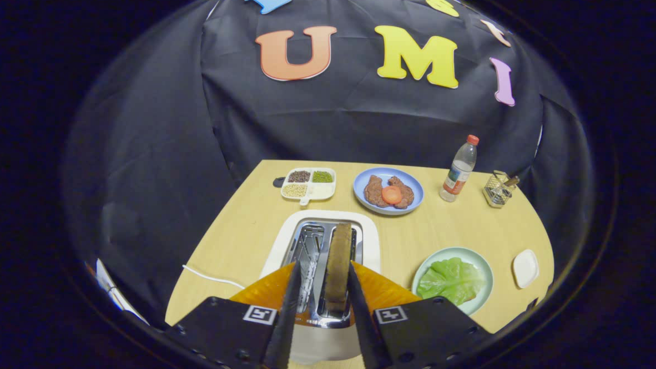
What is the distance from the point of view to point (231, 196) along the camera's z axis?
813 millimetres

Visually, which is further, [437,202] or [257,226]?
[437,202]

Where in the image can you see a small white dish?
(525, 268)

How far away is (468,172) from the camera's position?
390mm

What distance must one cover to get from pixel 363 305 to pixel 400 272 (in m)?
0.296

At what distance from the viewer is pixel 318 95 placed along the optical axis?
2.075ft

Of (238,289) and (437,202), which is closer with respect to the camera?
(238,289)

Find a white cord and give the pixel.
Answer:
(210, 278)

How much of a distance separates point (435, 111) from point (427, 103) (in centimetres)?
5.3

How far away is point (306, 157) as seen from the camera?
31.67 inches

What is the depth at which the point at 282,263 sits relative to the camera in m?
0.163

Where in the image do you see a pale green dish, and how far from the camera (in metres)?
(454, 277), 0.234 metres

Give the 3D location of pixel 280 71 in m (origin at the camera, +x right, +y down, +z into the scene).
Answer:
(-0.189, -0.523, 0.558)

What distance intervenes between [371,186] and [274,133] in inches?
19.48

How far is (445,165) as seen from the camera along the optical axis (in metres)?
0.747

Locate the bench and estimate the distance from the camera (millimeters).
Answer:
(243, 227), 416 millimeters

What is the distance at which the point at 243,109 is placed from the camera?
0.646 m

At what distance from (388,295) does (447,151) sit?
0.862 meters

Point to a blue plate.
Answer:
(388, 190)

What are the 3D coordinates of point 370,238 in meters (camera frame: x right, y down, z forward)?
(0.048, 0.070, 0.191)

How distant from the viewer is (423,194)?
46.3 cm

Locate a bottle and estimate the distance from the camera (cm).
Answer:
(458,176), 40.9 cm

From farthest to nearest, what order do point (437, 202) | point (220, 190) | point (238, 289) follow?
point (220, 190)
point (437, 202)
point (238, 289)
